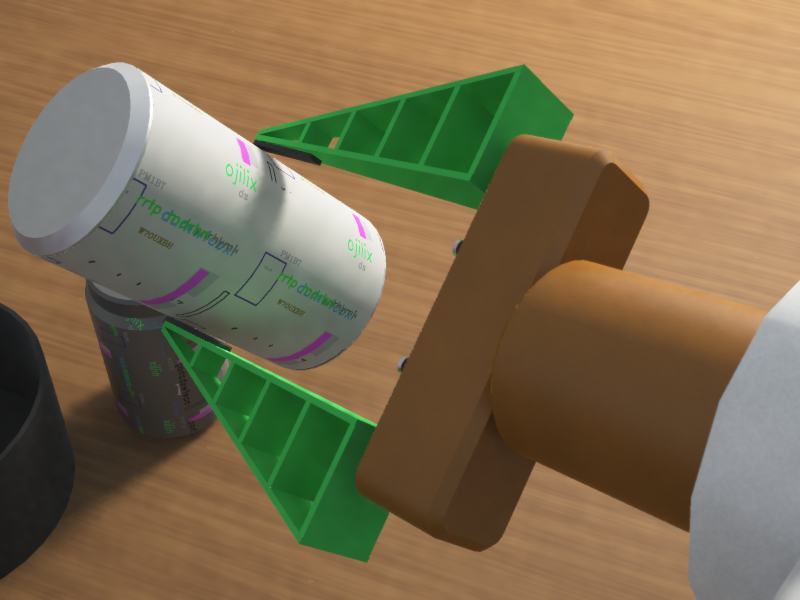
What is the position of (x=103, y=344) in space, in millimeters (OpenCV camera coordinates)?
(-181, 27, 639)

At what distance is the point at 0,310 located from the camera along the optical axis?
647mm

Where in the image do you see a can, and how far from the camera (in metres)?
[193, 220], 0.320 metres

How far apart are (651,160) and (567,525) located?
1.244 ft

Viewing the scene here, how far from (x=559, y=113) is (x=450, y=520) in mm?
121

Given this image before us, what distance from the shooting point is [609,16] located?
1.065 m

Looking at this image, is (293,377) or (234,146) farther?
(293,377)

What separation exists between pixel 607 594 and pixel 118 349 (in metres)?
0.326

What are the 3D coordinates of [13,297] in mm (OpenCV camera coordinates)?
(-288, -2, 781)

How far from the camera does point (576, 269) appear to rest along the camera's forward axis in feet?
0.807

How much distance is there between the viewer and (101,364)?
738mm

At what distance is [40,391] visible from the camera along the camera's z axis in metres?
0.600

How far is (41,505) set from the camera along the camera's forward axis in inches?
24.54

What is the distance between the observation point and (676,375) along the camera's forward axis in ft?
0.693

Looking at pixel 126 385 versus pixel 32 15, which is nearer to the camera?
pixel 126 385

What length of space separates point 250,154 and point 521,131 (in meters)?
0.099

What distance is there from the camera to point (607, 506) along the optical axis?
26.17 inches

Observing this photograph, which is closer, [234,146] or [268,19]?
[234,146]
